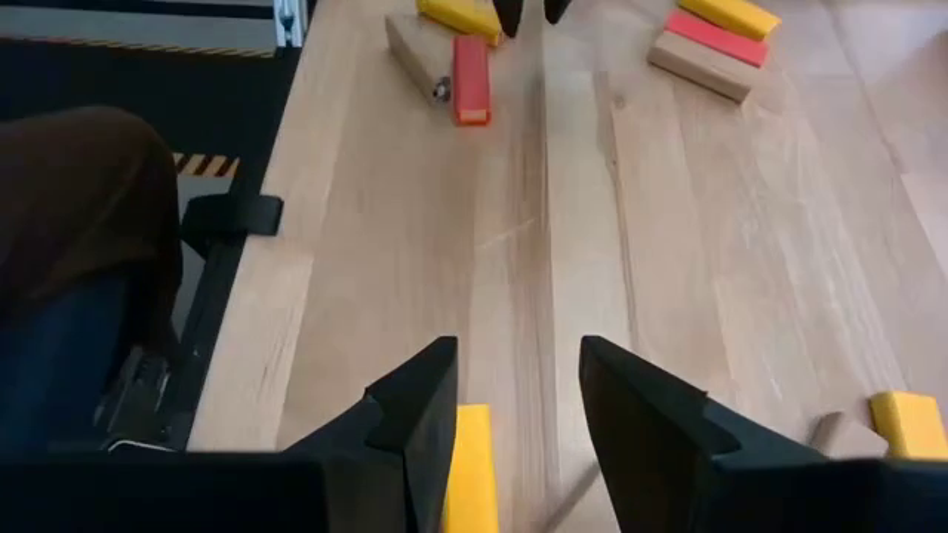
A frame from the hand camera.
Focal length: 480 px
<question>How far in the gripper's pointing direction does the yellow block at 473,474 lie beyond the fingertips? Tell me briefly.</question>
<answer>The yellow block at 473,474: 74 mm.</answer>
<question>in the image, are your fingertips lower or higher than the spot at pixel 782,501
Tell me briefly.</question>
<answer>In the image, the fingertips appear higher than the spot at pixel 782,501.</answer>
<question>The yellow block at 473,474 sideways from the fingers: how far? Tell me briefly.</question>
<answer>From here, 13 mm to the left.</answer>
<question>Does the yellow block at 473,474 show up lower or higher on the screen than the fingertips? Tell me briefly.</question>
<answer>In the picture, the yellow block at 473,474 appears lower than the fingertips.</answer>
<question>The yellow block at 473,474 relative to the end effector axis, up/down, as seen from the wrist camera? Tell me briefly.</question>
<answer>Should be 108 mm down.</answer>
